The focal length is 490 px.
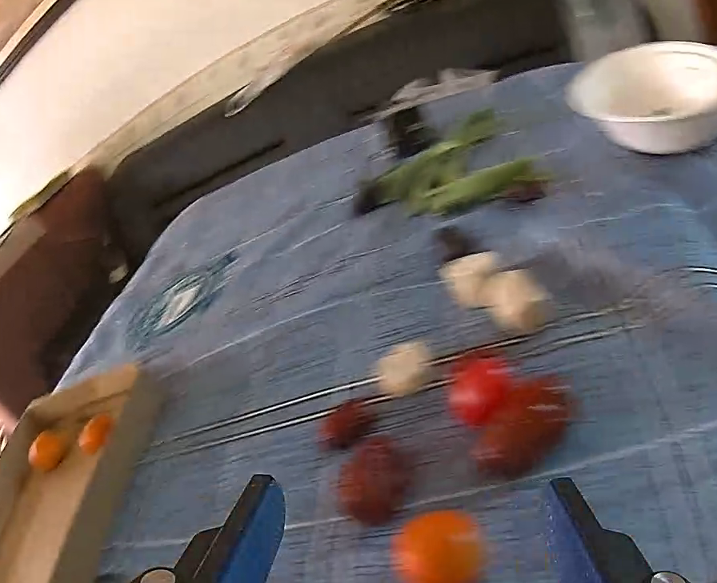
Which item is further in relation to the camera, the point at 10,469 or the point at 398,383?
the point at 10,469

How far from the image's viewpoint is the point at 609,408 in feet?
0.632

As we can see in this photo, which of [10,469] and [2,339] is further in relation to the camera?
[2,339]

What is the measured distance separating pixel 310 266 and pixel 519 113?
0.297m

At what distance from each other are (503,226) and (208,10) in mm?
1584

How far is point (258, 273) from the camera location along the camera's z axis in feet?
1.540

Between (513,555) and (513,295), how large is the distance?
135 millimetres

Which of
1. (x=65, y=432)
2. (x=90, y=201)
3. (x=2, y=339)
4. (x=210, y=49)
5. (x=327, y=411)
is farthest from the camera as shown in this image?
(x=90, y=201)

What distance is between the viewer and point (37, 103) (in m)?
1.716

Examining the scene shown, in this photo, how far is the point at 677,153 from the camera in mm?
315

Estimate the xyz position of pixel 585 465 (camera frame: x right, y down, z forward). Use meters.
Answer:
(0.093, 0.070, 0.177)

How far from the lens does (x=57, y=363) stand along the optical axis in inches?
54.42

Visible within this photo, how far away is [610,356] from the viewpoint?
213mm

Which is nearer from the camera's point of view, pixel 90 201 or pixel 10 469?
pixel 10 469

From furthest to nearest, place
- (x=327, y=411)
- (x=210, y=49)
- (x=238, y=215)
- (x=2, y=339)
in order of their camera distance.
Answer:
(x=210, y=49) → (x=2, y=339) → (x=238, y=215) → (x=327, y=411)

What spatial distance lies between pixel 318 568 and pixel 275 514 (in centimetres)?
11.9

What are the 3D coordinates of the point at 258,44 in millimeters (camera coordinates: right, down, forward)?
(-353, -841, 1497)

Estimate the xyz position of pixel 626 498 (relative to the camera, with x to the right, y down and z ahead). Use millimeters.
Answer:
(103, 78, 156)

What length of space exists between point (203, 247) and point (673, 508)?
59.0 cm

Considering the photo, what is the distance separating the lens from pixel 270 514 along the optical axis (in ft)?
0.322

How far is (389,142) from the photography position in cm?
53.3

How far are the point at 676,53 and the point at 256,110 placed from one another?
4.127 ft

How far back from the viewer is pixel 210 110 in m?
1.507
